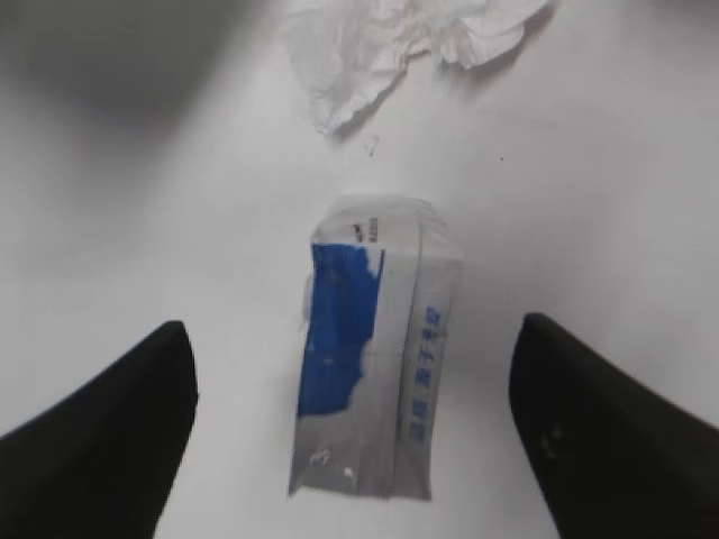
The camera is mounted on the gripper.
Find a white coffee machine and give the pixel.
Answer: no white coffee machine in view
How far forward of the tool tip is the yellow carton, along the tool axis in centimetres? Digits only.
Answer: yellow carton not visible
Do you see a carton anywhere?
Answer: yes
